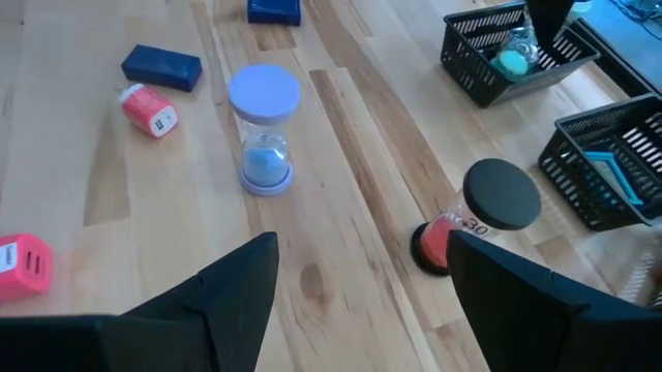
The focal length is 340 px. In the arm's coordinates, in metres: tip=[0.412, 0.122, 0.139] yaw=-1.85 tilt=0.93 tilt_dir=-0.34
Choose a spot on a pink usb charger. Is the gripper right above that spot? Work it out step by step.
Pink usb charger: at (26, 258)
Spot straight below the gripper: (335, 325)
Offset right in the image ≈ -0.195 m
Offset up in the image ≈ 0.026 m
Image right, in the arm's axes = (cos(yaw), sin(yaw)) = (cos(-1.85), sin(-1.85)) = (-0.276, -0.961)
Image up, in the arm's axes = (-sin(yaw), cos(yaw)) = (0.961, -0.276)
Move = offset right × image right + offset up × image up = -0.195 × (-0.276, -0.961) + 0.026 × (0.961, -0.276) = (0.079, 0.180) m
Goal = tip + move = (0.412, 0.122) + (0.079, 0.180) = (0.491, 0.302) m
Distance to move = √(0.079² + 0.180²) = 0.197 m
Lined up (within 0.02 m)? 0.197 ≥ 0.02, so no
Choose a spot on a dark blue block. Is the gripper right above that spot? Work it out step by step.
Dark blue block: at (155, 66)
Spot straight below the gripper: (335, 325)
Offset right in the image ≈ -0.176 m
Offset up in the image ≈ 0.218 m
Image right, in the arm's axes = (cos(yaw), sin(yaw)) = (cos(-1.85), sin(-1.85)) = (-0.276, -0.961)
Image up, in the arm's axes = (-sin(yaw), cos(yaw)) = (0.961, -0.276)
Move = offset right × image right + offset up × image up = -0.176 × (-0.276, -0.961) + 0.218 × (0.961, -0.276) = (0.258, 0.109) m
Goal = tip + move = (0.412, 0.122) + (0.258, 0.109) = (0.670, 0.231) m
Distance to move = √(0.258² + 0.109²) = 0.280 m
Lined up (within 0.02 m)? 0.280 ≥ 0.02, so no
